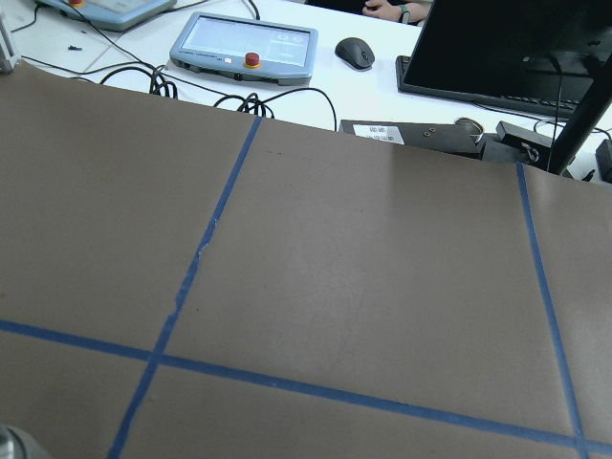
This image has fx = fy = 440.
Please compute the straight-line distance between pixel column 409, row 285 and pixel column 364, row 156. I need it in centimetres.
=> 22.4 centimeters
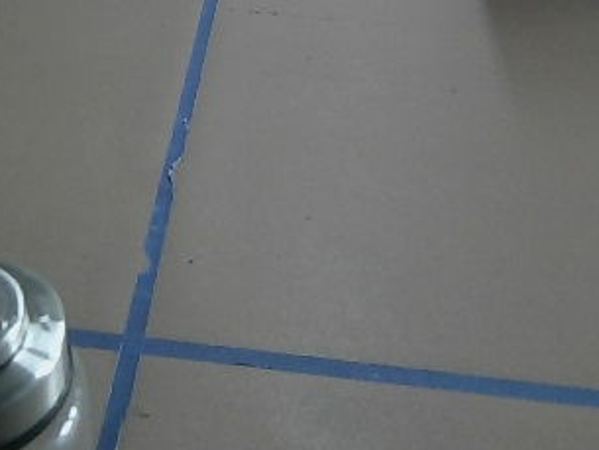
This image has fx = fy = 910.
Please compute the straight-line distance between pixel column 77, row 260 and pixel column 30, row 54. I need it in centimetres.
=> 20.2 centimeters
